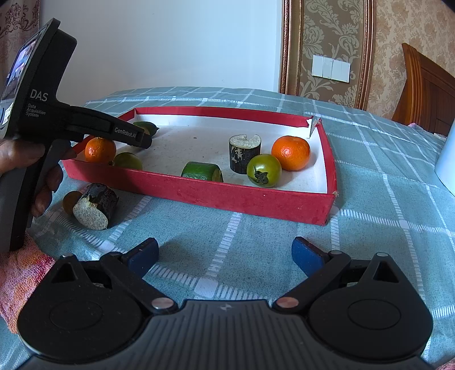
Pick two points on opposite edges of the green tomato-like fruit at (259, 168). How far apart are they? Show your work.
Actual size ≈ 3.3 cm
Opposite edges: (248, 163), (280, 177)
Apparent size = √((280 - 248)² + (177 - 163)²) = 35 px
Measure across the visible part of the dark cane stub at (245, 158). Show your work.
Actual size ≈ 4.5 cm
Opposite edges: (245, 134), (245, 174)
Apparent size = 174 - 134 = 40 px
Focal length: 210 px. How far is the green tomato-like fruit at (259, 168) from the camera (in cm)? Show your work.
Distance from the camera = focal length × actual size / apparent size = 210 × 3.3 / 35 = 19.8 cm
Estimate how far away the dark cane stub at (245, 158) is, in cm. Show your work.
Distance from the camera = focal length × actual size / apparent size = 210 × 4.5 / 40 = 23.6 cm
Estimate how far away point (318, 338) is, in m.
0.040
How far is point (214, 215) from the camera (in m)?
0.185
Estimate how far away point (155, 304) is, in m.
0.055
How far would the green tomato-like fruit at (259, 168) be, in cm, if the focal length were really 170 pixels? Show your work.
Distance from the camera = focal length × actual size / apparent size = 170 × 3.3 / 35 = 16.0 cm
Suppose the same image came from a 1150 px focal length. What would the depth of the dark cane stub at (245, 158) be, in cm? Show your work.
Distance from the camera = focal length × actual size / apparent size = 1150 × 4.5 / 40 = 129.4 cm
